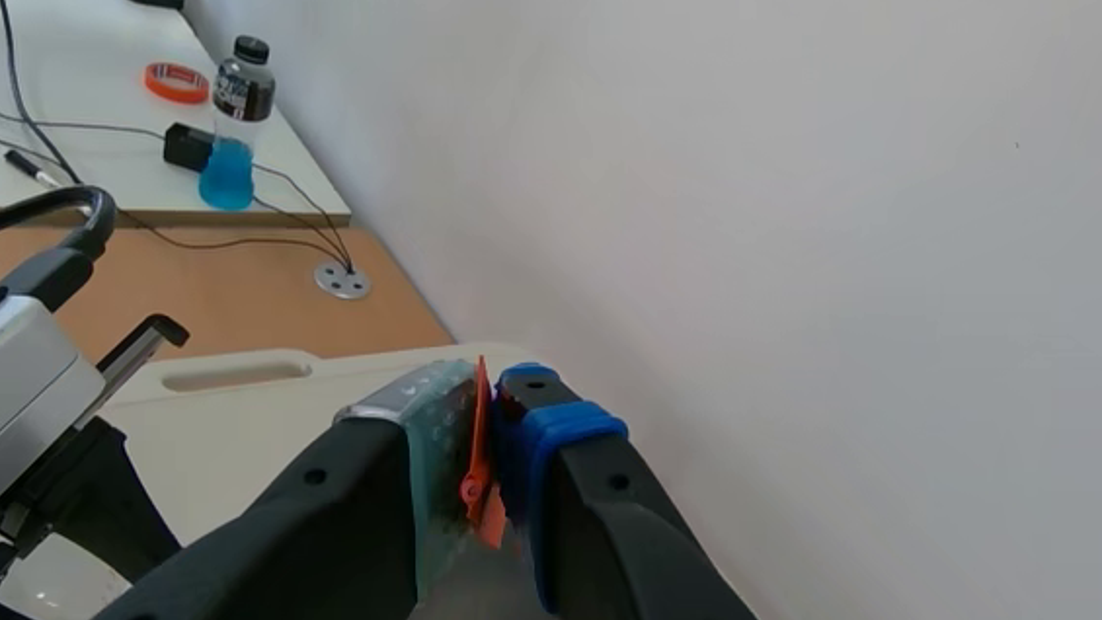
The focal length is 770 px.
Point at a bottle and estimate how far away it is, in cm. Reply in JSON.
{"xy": [246, 80], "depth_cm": 90.9}
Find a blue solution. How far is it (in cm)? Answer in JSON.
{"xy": [225, 188], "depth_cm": 100.3}
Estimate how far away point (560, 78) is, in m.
0.822
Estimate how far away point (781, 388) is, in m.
0.681
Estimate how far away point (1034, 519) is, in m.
0.545
